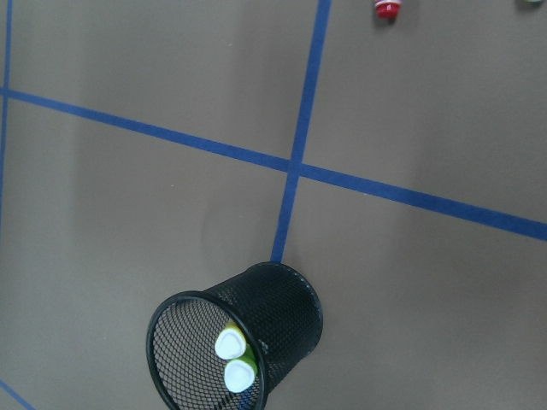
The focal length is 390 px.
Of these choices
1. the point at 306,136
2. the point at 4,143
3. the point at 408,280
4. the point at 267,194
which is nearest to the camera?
the point at 408,280

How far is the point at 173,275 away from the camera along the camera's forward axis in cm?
37.2

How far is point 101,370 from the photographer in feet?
1.437

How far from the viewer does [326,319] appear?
30.1 centimetres

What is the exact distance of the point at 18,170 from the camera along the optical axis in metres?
0.478

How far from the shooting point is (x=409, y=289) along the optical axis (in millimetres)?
270

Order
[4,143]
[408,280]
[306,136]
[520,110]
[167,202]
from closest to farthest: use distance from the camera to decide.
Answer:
1. [520,110]
2. [408,280]
3. [306,136]
4. [167,202]
5. [4,143]

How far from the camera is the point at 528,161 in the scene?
0.230 metres

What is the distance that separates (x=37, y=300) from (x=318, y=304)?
377mm

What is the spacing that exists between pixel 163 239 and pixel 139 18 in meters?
0.206

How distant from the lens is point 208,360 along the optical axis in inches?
11.81

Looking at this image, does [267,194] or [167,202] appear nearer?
[267,194]

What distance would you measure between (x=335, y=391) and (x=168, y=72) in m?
0.302

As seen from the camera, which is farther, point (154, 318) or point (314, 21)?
point (314, 21)

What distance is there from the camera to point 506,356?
24.5 centimetres

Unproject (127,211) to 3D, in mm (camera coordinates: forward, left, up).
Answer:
(393, 145, -8)

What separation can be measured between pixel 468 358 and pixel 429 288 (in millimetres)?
50

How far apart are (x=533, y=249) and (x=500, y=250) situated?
0.057 ft

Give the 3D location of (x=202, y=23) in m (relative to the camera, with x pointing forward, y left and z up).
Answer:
(0.331, 0.060, 0.151)

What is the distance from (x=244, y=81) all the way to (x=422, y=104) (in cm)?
13.9

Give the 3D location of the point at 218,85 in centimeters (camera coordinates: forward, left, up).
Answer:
(32.8, 4.6, 9.8)

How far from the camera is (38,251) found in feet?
1.553
